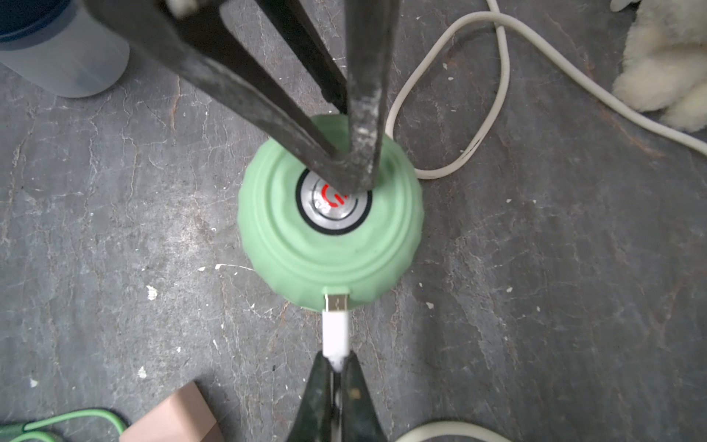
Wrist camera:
Q1. Please report the distance between the lens and the spot at (265, 111).
A) 65 millimetres
B) 97 millimetres
A1. A

Q2. The spot at (462, 154) and the spot at (78, 378): distance?
A) 338 millimetres
B) 173 millimetres
A2. A

Q3. How far away does the spot at (480, 251) sit from the point where this was shot?
A) 209 millimetres
B) 53 millimetres
C) 83 millimetres
D) 132 millimetres
A3. A

Q4. distance from the spot at (265, 111) to the spot at (111, 365)?
A) 125 millimetres
B) 219 millimetres
A4. B

Q5. What is the true 3D distance from the spot at (480, 251) to the spot at (445, 156)?
A) 84 millimetres
B) 54 millimetres
A5. A

Q6. quick q: the spot at (78, 378) under 100 millimetres from the cam?
A) Yes
B) No
A6. B

